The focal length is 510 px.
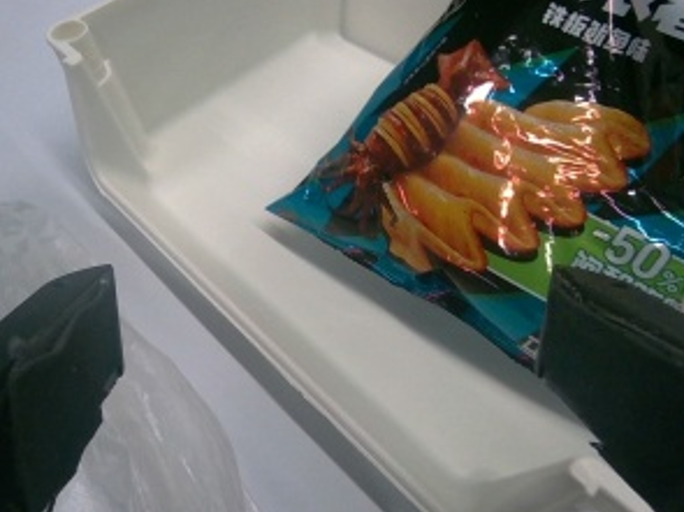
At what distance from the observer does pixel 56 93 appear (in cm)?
31.6

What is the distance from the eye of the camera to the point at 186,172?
281 mm

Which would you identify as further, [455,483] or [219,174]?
[219,174]

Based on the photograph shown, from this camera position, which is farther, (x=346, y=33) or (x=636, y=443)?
(x=346, y=33)

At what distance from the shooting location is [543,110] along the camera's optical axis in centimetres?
18.2

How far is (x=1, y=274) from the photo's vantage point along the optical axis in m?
0.234

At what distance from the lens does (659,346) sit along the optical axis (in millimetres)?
71

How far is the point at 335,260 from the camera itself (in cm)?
25.0

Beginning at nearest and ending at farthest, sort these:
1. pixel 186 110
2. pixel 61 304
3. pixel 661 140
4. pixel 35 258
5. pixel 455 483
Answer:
pixel 61 304
pixel 661 140
pixel 455 483
pixel 35 258
pixel 186 110

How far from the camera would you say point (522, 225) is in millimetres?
188

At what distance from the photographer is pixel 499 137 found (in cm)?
18.7

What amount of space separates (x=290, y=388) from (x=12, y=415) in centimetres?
16.4

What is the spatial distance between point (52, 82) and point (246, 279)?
0.214 metres

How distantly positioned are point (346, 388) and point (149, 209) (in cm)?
14.1

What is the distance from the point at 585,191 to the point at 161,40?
0.725ft

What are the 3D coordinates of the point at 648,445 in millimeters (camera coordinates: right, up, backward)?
(42, -26, -73)

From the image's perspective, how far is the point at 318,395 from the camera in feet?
0.649

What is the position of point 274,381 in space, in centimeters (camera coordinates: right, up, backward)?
(-3.0, -5.4, -21.7)

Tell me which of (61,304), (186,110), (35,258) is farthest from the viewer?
(186,110)

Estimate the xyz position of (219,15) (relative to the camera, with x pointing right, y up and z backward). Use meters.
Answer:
(-0.071, 0.139, -0.285)

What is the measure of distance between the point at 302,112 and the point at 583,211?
182mm

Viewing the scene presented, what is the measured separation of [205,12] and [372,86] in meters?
0.112

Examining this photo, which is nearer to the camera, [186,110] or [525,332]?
[525,332]
